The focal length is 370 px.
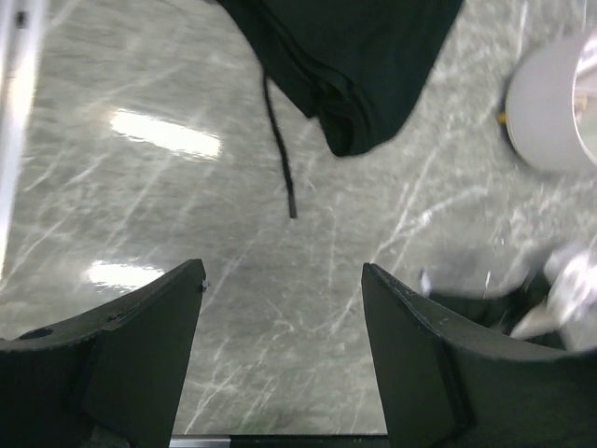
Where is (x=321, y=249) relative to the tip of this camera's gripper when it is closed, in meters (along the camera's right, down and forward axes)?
(0.031, 0.006, 0.231)

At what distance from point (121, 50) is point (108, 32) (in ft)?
0.054

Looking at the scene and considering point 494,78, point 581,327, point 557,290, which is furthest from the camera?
point 581,327

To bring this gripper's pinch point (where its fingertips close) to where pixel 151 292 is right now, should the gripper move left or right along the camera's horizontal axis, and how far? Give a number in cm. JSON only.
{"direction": "left", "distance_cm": 3.6}

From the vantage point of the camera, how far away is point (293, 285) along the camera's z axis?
1.230ft

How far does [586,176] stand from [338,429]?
46.1cm

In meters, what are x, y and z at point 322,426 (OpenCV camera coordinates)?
(0.028, 0.223, 0.405)

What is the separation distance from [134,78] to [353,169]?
21.9 cm

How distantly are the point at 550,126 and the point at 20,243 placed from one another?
50.3 cm

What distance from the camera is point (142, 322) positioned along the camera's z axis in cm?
9.1

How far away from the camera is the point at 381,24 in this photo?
33.8 cm

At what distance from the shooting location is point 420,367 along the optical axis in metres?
0.080

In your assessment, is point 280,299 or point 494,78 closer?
point 280,299

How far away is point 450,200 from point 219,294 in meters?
0.279

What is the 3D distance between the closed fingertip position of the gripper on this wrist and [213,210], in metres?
0.208

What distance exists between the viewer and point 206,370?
1.172 ft

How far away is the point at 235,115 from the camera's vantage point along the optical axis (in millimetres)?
338

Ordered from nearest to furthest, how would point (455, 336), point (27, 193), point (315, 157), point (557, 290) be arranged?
point (455, 336), point (557, 290), point (27, 193), point (315, 157)

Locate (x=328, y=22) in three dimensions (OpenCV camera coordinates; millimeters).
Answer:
(27, -176, 313)

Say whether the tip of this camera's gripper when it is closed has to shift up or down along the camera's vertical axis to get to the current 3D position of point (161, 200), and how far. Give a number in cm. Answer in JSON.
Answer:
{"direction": "up", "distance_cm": 4.1}

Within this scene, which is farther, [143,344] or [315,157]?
[315,157]

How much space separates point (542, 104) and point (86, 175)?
43.9 centimetres

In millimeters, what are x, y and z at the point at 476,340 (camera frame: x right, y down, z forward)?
(37, 23, 74)

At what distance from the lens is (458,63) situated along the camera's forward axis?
0.405m

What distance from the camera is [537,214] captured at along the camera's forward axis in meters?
0.468

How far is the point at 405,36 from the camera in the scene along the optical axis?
364 mm
